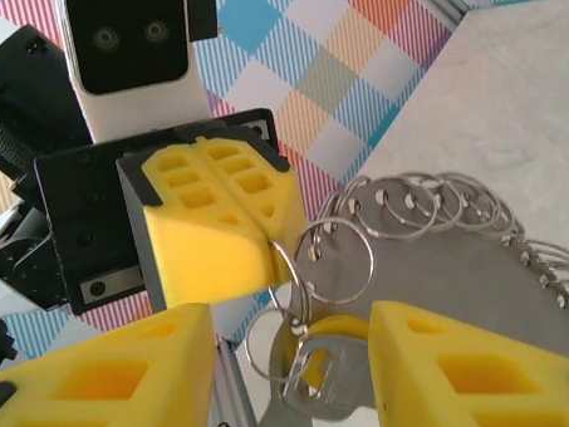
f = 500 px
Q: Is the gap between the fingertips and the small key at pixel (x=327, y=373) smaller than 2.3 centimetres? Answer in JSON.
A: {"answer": false}
